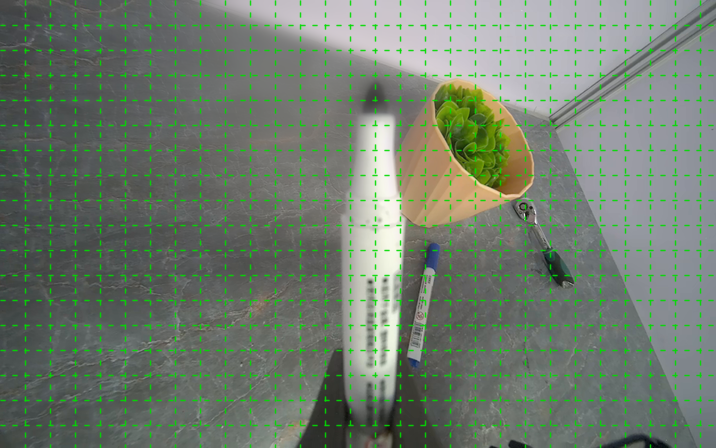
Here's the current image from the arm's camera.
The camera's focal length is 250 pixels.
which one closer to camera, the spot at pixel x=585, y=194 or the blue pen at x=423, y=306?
The blue pen at x=423, y=306 is in front.
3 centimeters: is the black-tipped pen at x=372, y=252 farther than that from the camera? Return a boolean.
True
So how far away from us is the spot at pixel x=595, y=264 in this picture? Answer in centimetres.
Estimated at 48.8 centimeters.
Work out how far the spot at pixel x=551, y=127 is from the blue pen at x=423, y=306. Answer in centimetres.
Roughly 61.3 centimeters.
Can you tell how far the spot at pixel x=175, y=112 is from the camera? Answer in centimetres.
26.4 centimeters, roughly.
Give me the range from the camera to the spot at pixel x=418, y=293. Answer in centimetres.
30.5 centimeters from the camera.
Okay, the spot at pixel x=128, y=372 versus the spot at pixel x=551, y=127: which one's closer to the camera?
The spot at pixel x=128, y=372 is in front.
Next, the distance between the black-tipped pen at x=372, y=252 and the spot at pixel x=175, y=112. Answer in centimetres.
31.2 centimeters or so.
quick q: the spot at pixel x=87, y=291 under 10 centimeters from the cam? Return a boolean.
False
